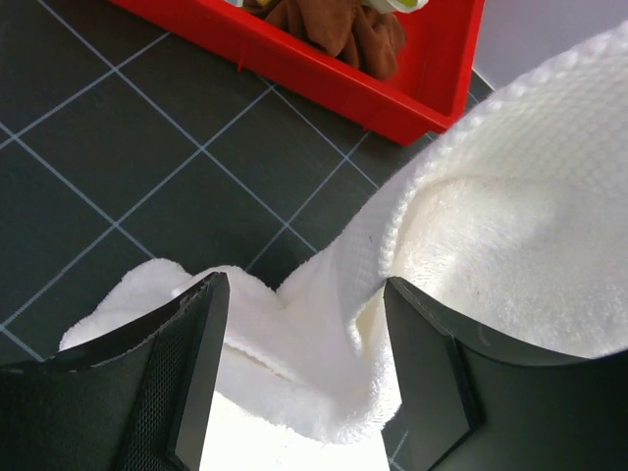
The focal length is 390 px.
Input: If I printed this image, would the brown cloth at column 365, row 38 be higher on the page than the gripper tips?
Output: Yes.
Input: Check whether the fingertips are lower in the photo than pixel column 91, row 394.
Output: No.
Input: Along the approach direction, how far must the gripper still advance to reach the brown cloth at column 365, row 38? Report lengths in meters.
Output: About 0.291 meters along the axis.
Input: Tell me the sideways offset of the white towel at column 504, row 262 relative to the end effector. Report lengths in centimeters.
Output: Estimate: 8.6 centimeters to the right.
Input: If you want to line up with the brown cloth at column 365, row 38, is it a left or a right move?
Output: Right, as far as I can tell.
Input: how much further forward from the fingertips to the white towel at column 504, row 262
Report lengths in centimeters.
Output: Something like 1.6 centimeters.
